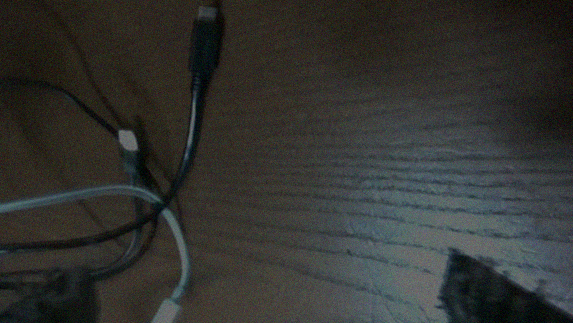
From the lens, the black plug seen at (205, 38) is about 16.6 centimetres away.
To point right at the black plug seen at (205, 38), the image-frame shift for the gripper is up.
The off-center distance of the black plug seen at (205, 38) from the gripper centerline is 2.2 centimetres to the left.
